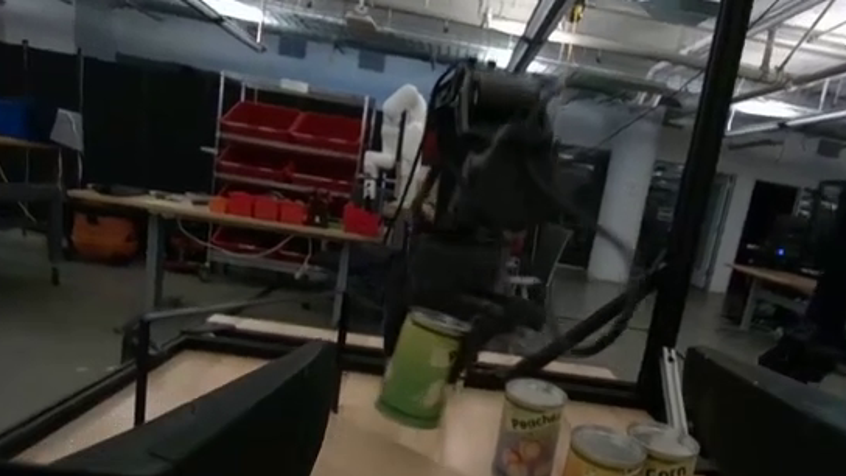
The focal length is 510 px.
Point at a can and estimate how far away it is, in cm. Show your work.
Position in the image: (420, 369)
Endpoints: (392, 358), (448, 376)
Apparent size = √((448 − 392)² + (376 − 358)²) = 59 px
Physical size ≈ 5.4 cm
Distance from the camera = focal length × physical size ÷ apparent size = 510 × 5.4 ÷ 59 = 46.7 cm
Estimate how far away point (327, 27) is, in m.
5.057
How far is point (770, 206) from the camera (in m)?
5.317
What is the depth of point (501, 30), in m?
4.794
